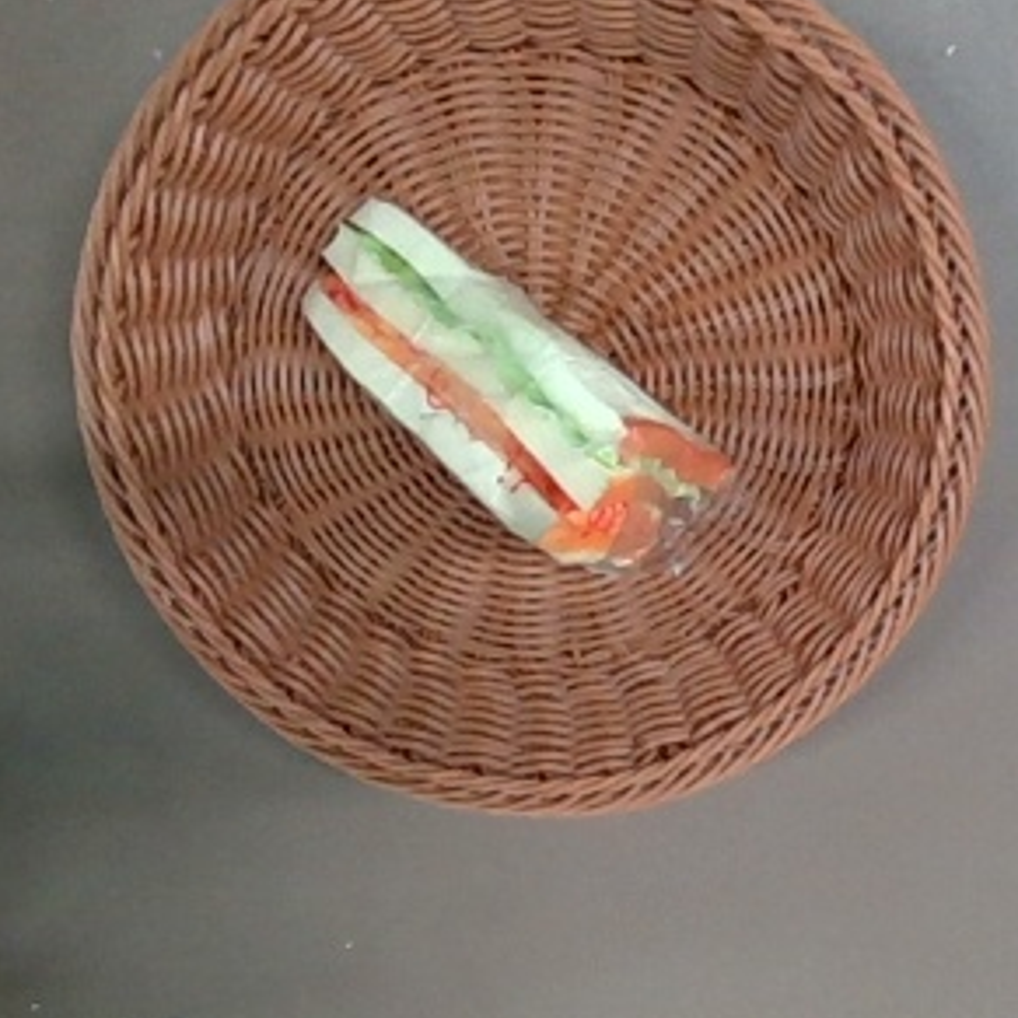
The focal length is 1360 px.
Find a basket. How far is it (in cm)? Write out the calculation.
Location: (778, 180)
Edge pixels: (75, 356), (988, 356)
Apparent span = 988 - 75 = 913 px
True span ≈ 29.2 cm
Depth = focal length * true span / apparent span = 1360 * 29.2 / 913 = 43.5 cm
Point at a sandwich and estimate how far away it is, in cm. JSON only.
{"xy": [512, 390], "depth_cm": 39.0}
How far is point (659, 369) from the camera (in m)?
0.473
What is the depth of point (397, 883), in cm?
54.7
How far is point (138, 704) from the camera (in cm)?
52.1
